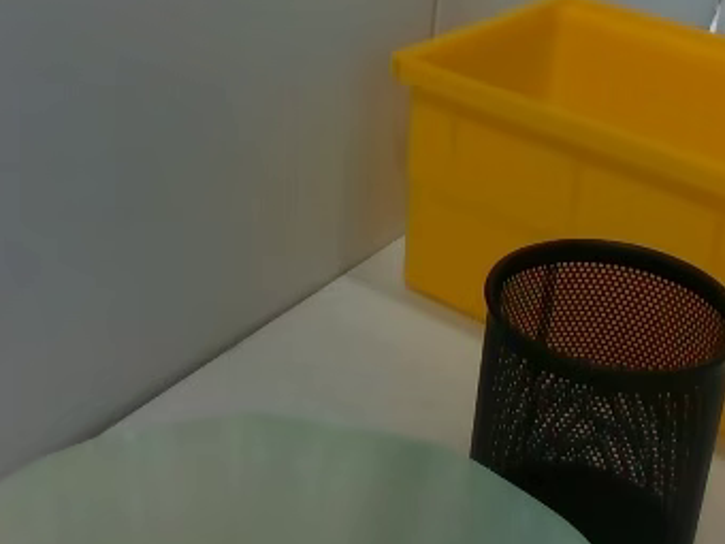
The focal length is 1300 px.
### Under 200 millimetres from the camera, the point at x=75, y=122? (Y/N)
N

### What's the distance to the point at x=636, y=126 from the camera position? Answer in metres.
Around 0.639 metres.

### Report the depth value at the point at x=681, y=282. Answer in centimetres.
44.5 centimetres.

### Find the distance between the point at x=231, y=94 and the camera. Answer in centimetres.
50.8 centimetres.

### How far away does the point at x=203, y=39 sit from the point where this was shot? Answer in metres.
That's 0.483 metres.

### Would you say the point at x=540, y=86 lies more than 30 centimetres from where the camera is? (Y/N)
Y

